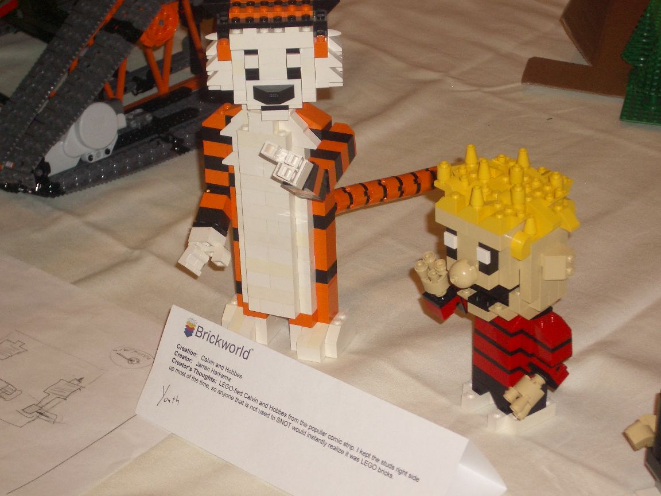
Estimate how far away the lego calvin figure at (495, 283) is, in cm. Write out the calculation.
Opposite edges: (519, 150), (507, 415)
Physical size ≈ 15.4 cm
Size in the image = √((519 - 507)² + (415 - 150)²) = 265 px
Focal length ≈ 1680 px
Distance from the camera = focal length × physical size / size in the image = 1680 × 15.4 / 265 = 97.6 cm
